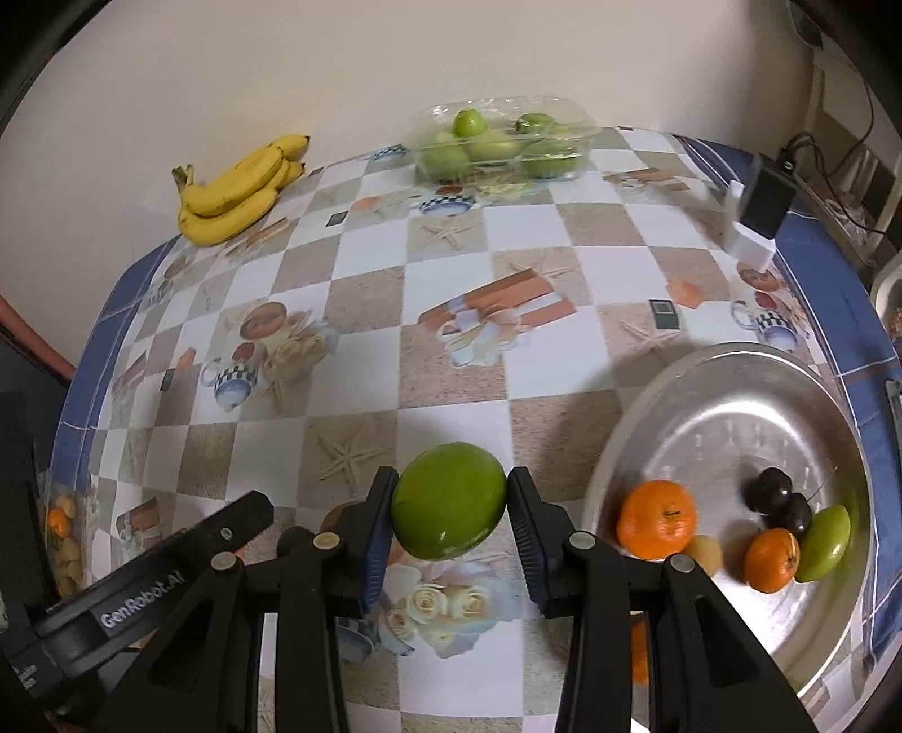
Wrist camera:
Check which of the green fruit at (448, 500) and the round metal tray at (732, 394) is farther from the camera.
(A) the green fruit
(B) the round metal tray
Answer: (B)
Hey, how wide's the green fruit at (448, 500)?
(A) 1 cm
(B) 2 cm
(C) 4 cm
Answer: (C)
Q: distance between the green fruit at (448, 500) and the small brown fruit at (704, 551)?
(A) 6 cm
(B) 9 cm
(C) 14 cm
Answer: (C)
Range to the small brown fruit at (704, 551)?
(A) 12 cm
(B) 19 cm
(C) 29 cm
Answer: (A)
